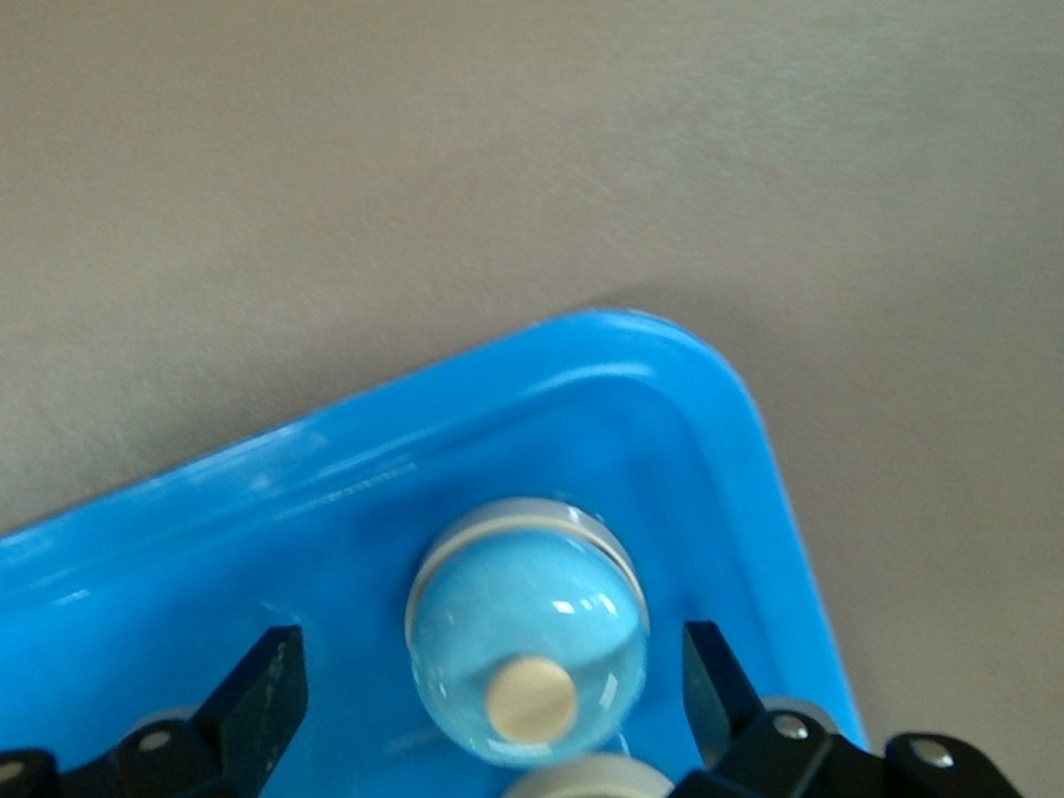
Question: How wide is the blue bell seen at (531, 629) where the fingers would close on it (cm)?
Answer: 5.7

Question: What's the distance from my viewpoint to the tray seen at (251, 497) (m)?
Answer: 0.144

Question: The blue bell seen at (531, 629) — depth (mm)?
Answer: 142

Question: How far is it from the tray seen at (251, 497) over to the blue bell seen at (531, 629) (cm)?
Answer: 6.9

